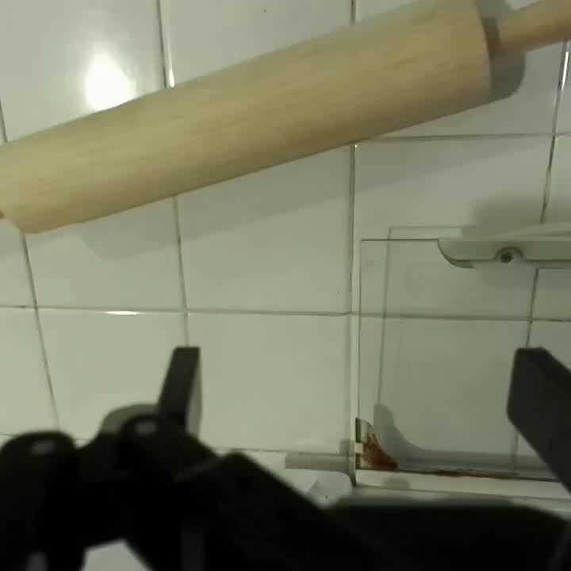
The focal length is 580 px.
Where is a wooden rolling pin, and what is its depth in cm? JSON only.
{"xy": [376, 78], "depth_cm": 27.7}
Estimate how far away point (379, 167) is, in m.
0.345
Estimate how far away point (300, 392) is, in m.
0.406
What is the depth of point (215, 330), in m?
0.400
